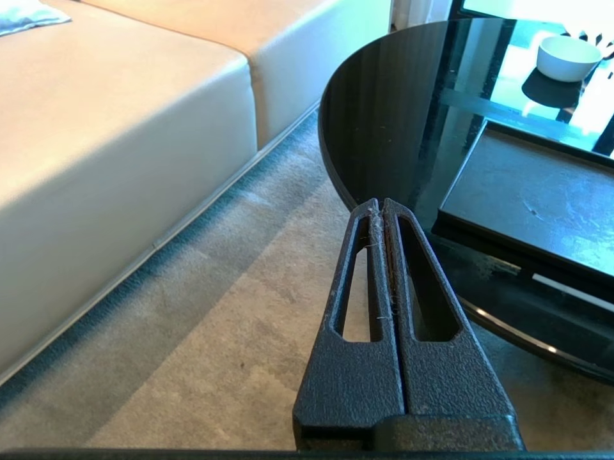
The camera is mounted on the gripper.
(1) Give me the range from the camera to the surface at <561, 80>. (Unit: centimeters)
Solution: The distance from the camera to the surface at <561, 80> is 79.7 centimeters.
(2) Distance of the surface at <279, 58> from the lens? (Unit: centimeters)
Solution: From the viewpoint of this photo, the surface at <279, 58> is 103.2 centimeters away.
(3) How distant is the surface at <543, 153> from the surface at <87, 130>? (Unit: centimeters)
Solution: The surface at <87, 130> and the surface at <543, 153> sit about 71.1 centimeters from each other.
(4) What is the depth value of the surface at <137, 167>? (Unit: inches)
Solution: The distance from the camera to the surface at <137, 167> is 30.3 inches.
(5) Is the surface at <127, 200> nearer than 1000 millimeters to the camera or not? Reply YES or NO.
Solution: YES.
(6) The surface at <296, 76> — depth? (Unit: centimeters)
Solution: In this image, the depth of the surface at <296, 76> is roughly 112.8 centimeters.
